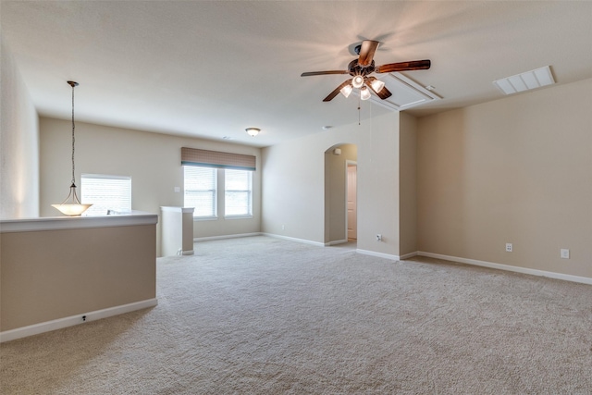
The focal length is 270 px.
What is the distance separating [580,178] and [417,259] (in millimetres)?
2369

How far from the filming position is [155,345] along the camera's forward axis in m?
2.05

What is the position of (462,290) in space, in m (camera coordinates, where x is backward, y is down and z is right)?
(-3.20, 1.09, 1.95)

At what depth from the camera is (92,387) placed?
5.26ft

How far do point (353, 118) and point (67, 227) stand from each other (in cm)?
445

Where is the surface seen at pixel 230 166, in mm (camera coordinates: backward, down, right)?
(-7195, -826, -1712)

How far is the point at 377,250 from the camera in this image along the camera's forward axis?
500 cm

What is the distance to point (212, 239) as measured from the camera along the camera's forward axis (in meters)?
6.90

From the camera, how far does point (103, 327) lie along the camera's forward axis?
2.32 metres

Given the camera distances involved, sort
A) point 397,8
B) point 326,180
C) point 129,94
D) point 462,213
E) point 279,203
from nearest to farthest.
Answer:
point 397,8 < point 129,94 < point 462,213 < point 326,180 < point 279,203

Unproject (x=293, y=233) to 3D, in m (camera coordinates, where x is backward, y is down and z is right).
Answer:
(-6.84, 0.90, -0.06)

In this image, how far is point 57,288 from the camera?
231 centimetres

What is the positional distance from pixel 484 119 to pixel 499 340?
11.4 ft

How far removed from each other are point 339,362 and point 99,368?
157cm

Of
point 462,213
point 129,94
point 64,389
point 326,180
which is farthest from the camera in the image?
point 326,180

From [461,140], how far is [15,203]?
6080mm

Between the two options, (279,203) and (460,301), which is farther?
(279,203)

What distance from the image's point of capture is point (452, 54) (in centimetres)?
276

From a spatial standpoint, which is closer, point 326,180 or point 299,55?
point 299,55

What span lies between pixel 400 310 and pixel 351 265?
170 centimetres

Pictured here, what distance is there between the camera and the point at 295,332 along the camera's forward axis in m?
2.24

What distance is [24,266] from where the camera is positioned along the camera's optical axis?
85.6 inches
